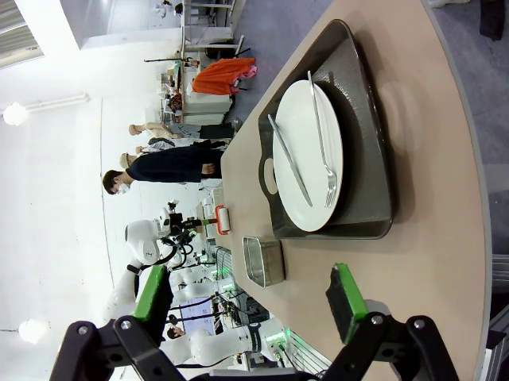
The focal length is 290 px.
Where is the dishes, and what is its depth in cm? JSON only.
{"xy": [306, 155], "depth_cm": 49.2}
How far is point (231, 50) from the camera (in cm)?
384.4
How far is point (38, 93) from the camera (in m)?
3.490
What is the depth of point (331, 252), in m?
0.469
